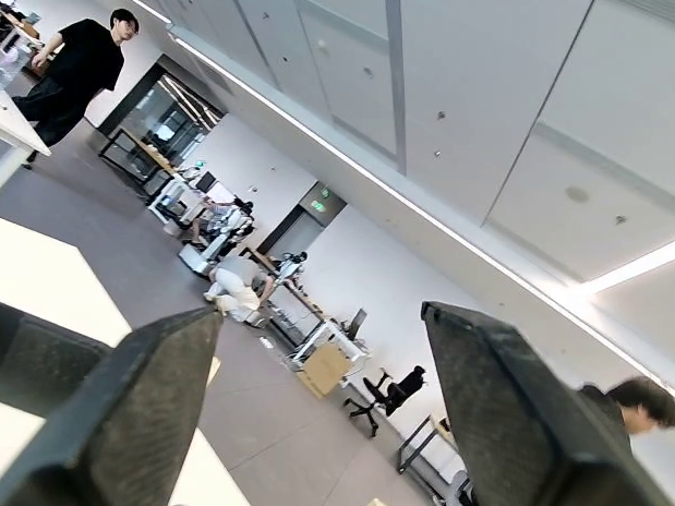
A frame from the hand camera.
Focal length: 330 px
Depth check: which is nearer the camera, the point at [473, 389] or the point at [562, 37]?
the point at [473, 389]
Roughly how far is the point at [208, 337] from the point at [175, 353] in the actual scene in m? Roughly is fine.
0.02 meters
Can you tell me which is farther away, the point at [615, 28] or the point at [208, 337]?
the point at [615, 28]
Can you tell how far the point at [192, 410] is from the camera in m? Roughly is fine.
0.08 meters
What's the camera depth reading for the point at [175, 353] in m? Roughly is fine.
0.07 meters
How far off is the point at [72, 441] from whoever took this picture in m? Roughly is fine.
0.04 meters
